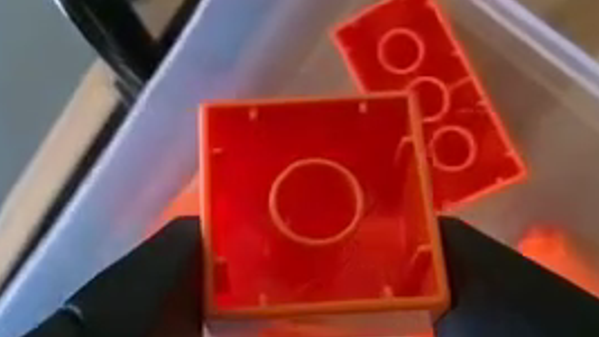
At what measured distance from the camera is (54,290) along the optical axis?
0.793 ft

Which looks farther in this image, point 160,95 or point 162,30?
point 162,30

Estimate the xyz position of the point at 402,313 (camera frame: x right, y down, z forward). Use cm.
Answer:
(1.3, 1.8, 9.4)

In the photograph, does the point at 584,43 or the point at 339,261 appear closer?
the point at 339,261

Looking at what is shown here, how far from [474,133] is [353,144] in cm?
11.8

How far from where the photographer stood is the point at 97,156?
28.7 cm

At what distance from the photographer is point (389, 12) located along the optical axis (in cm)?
21.8

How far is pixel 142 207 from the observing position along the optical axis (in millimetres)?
242

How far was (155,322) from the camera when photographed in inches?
2.90

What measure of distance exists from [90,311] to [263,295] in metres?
0.029

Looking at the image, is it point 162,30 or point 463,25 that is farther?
point 162,30

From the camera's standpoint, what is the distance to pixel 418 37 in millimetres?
212

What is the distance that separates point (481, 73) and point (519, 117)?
0.018 meters

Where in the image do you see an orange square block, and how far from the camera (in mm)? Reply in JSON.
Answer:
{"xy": [319, 212], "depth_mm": 101}

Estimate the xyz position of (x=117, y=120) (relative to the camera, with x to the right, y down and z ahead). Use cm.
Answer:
(-7.1, -1.9, 28.0)

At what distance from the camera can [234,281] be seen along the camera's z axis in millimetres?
98

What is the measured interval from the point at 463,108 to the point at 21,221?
0.623ft

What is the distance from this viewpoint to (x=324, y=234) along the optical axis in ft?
0.328
